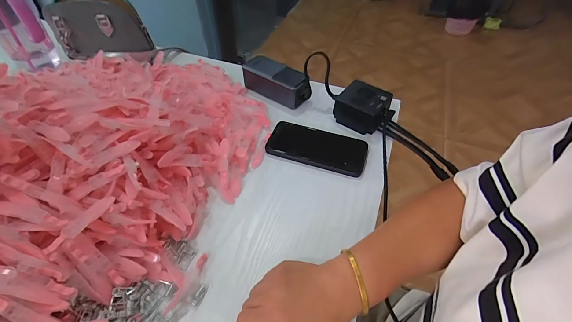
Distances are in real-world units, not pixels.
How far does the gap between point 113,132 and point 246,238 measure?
0.216 metres

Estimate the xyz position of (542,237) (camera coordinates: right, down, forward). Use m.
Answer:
(0.197, 0.059, 0.221)

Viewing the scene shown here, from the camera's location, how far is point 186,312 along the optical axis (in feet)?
1.041

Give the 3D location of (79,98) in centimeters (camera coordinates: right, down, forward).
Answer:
(-26.3, -7.9, 36.6)

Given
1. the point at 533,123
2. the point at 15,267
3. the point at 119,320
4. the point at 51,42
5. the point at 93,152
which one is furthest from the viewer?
the point at 533,123

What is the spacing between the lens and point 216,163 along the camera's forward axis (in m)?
0.428

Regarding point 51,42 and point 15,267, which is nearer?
point 15,267

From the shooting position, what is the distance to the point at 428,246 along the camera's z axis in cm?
30.6

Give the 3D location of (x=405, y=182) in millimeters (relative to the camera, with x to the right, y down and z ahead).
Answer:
(571, 104, 1374)

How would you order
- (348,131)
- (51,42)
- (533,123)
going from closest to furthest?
(348,131) < (51,42) < (533,123)

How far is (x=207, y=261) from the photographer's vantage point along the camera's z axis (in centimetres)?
35.6

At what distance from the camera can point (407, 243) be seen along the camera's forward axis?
0.314 metres

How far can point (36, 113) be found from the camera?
1.179ft

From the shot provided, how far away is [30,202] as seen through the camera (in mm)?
299

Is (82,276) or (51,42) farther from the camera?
(51,42)

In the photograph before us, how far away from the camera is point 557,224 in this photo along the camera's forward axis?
212mm

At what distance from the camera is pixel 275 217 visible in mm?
403

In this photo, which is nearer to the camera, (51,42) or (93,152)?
(93,152)

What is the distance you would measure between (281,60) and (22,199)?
7.884ft

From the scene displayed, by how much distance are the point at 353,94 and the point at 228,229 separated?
12.25 inches

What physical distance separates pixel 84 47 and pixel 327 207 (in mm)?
581

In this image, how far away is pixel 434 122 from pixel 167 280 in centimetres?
189.0

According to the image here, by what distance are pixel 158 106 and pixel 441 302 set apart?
0.411 m
